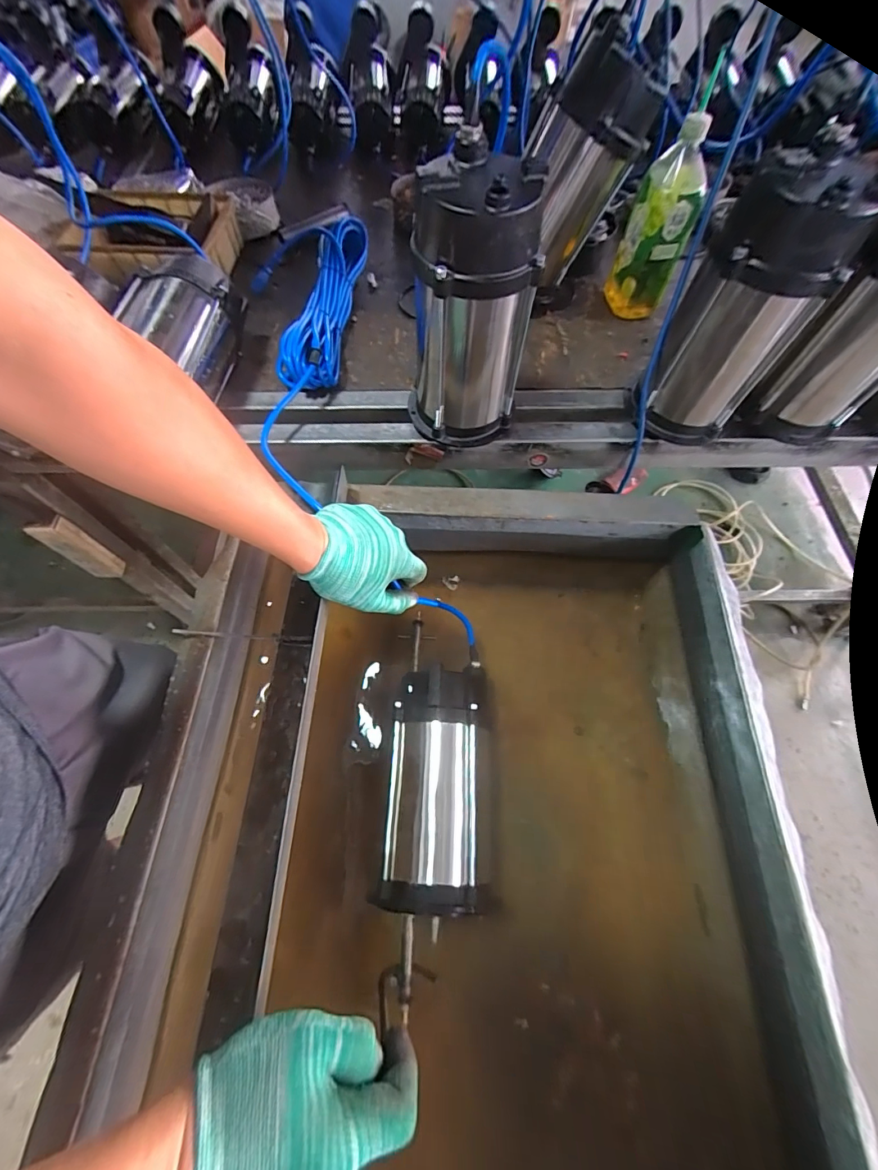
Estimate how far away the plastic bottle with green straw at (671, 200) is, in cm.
60.7
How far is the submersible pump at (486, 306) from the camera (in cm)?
47.9
